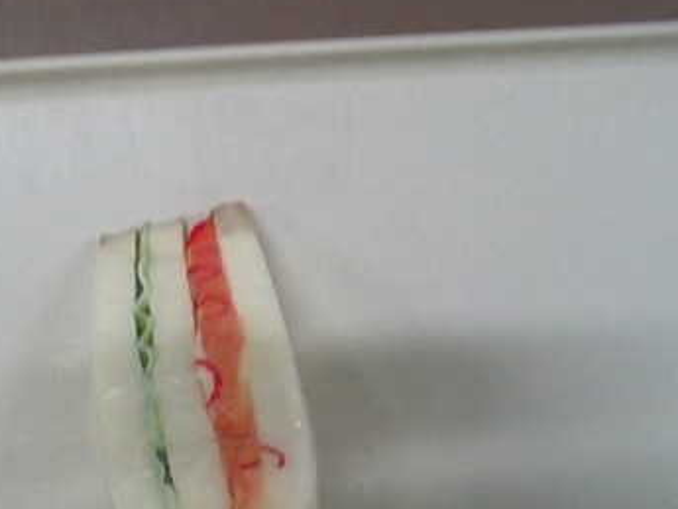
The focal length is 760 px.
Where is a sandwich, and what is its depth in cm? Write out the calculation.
Position in the image: (209, 484)
Opposite edges: (108, 504), (316, 480)
Span in the image = sqrt((316 - 108)^2 + (504 - 480)^2) = 209 px
True span ≈ 5.0 cm
Depth = focal length * true span / span in the image = 760 * 5.0 / 209 = 18.2 cm
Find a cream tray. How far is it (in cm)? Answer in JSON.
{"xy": [584, 325], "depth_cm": 24.8}
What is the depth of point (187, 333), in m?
0.20
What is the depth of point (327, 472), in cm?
24.6
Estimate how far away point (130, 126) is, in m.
0.23
